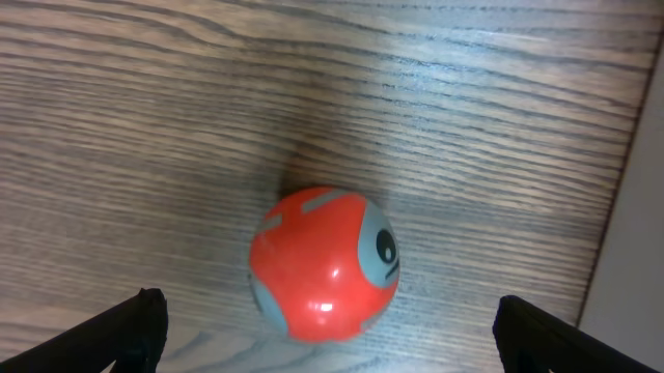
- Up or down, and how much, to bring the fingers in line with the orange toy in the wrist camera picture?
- 0.5 centimetres up
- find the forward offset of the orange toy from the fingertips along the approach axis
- 1.5 centimetres
